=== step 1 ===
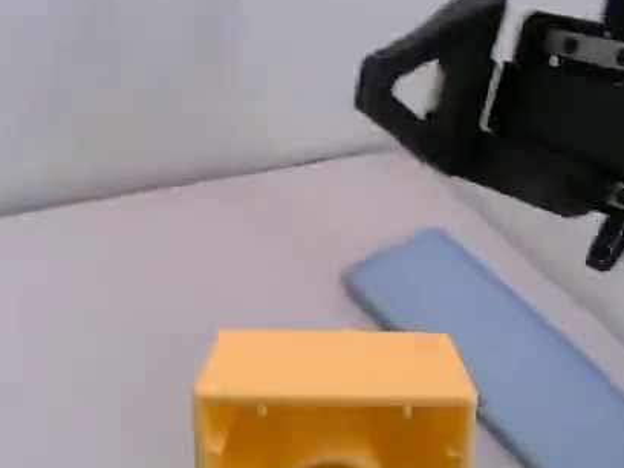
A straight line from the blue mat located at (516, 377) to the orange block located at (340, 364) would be 62.4 centimeters long.
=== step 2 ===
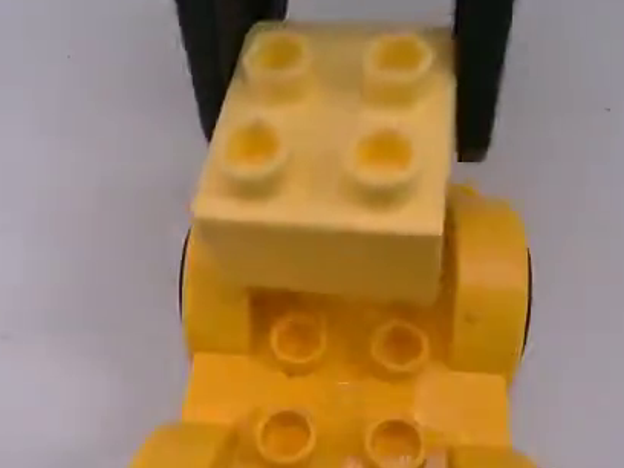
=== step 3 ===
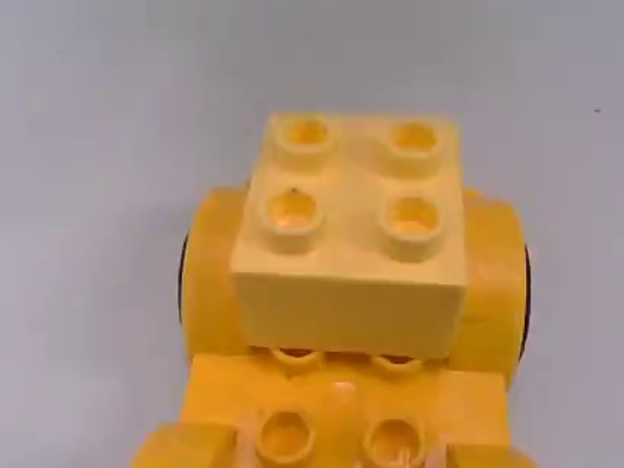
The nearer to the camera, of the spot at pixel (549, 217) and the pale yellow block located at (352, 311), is the pale yellow block located at (352, 311).
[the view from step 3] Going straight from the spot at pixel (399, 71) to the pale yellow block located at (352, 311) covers 11.3 centimeters.
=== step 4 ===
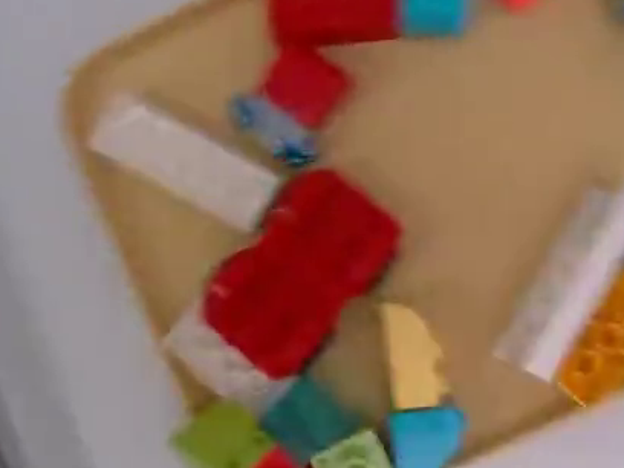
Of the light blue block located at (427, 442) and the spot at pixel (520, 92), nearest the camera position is the light blue block located at (427, 442).
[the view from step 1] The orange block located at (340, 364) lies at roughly 7.7 centimeters from the camera.
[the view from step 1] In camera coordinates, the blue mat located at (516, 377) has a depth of 64.3 centimeters.
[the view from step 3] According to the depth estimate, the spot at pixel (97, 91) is 18.4 centimeters from the camera.
